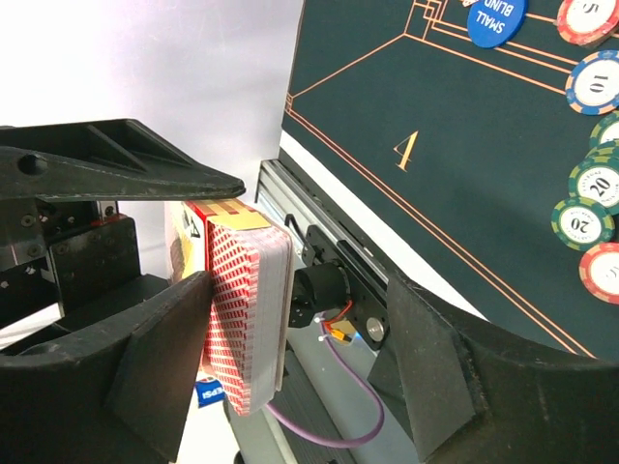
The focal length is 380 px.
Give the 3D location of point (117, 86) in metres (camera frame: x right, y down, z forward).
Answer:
(-0.259, -0.197, 0.516)

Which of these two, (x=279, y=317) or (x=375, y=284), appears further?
(x=375, y=284)

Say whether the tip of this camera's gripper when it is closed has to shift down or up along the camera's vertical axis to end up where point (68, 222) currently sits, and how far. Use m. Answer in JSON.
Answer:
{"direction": "up", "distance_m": 0.023}

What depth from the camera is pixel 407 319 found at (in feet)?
0.387

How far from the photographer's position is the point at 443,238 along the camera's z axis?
37.5cm

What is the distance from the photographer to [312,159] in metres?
0.564

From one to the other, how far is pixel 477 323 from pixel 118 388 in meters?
0.081

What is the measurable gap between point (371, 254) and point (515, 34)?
275mm

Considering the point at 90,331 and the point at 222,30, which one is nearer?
the point at 90,331

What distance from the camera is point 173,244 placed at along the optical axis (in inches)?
7.59

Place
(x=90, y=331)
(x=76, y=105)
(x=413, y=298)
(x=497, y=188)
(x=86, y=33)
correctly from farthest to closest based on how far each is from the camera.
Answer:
(x=76, y=105)
(x=86, y=33)
(x=497, y=188)
(x=413, y=298)
(x=90, y=331)

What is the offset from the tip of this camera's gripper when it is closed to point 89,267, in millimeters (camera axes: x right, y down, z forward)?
(-110, 0, 47)

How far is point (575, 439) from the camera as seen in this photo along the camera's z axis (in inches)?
2.01

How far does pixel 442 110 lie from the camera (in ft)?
1.171

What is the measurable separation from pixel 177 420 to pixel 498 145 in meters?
0.310

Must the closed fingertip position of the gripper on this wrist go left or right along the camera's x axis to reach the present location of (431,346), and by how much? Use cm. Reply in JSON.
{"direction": "right", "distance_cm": 3.4}

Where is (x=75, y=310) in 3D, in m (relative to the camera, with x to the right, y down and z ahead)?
(-0.118, 0.041, 0.192)

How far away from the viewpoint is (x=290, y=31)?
22.55 inches

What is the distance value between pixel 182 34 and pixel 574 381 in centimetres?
58.4

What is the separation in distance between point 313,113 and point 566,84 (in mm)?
337

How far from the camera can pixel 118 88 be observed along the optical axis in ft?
1.699

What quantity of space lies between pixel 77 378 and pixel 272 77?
612 millimetres

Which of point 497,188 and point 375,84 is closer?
point 497,188

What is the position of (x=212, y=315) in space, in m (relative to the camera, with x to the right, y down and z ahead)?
(-0.036, 0.032, 0.144)

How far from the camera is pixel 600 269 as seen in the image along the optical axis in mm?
247

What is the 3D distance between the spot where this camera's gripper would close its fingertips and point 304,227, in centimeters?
45.7

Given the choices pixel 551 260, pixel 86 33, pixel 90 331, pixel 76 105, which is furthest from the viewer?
pixel 76 105
